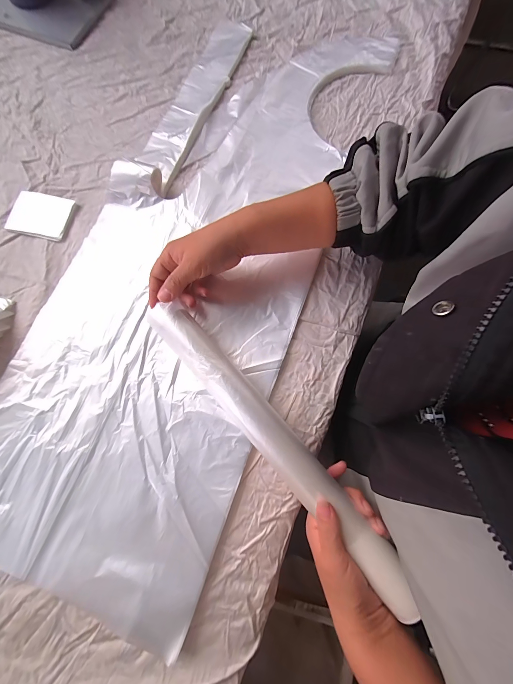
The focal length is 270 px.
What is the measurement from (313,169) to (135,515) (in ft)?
1.609

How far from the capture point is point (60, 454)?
0.994ft

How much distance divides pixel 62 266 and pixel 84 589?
0.375 metres

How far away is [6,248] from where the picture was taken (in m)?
0.383

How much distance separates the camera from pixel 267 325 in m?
0.340

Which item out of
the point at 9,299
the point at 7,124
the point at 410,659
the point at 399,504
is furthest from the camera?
the point at 7,124

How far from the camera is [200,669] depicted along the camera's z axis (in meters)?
0.261

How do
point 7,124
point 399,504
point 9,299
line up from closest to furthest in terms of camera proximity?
point 399,504 < point 9,299 < point 7,124

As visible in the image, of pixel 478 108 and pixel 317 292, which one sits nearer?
pixel 478 108

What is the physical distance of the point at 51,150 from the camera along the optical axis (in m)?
0.423

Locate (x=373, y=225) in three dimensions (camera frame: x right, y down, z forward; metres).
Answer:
(0.116, -0.115, 0.269)

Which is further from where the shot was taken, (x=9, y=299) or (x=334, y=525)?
(x=9, y=299)

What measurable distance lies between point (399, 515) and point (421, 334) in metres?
0.136

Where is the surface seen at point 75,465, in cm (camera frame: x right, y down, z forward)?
(-19.9, 13.6, 29.9)

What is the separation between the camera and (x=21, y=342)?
0.341 metres

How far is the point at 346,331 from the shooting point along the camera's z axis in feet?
1.128

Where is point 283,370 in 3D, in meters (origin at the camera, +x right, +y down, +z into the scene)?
(0.033, 0.035, 0.331)

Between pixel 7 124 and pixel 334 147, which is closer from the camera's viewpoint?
pixel 334 147

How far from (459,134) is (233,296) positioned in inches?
10.17

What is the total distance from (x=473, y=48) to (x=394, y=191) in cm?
161.6

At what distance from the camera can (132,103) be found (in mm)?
445

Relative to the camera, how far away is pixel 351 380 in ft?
1.373

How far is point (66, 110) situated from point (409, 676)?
0.809 m
